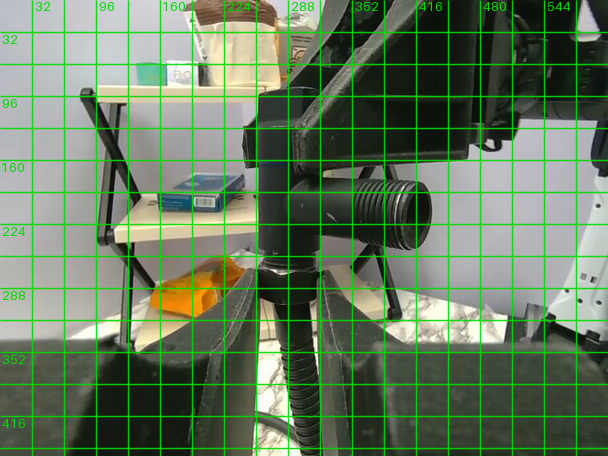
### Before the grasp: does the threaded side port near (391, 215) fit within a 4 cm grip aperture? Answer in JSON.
{"answer": true}

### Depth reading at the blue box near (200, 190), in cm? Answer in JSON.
{"answer_cm": 68.7}

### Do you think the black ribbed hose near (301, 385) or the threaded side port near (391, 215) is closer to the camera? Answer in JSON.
{"answer": "threaded side port"}

